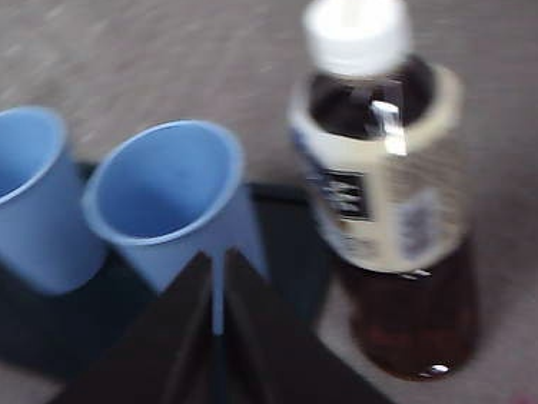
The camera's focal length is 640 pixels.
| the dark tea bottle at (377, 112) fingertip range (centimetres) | 12.2 |
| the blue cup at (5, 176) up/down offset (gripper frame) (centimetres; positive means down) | 11.8 |
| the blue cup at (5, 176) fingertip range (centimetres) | 33.1 |
